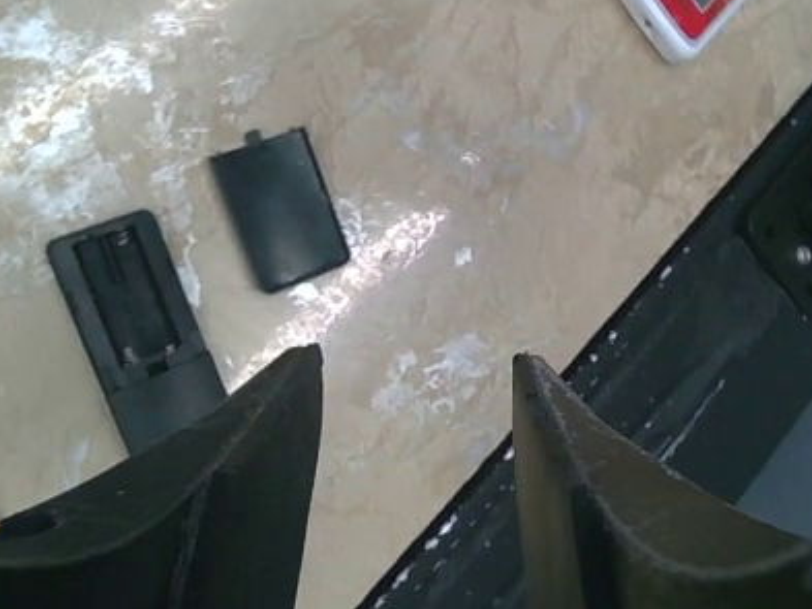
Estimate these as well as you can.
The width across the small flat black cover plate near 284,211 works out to 4 centimeters.
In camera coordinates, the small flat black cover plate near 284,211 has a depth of 31 centimeters.
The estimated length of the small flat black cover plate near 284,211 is 6 centimeters.
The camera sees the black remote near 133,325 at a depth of 28 centimeters.
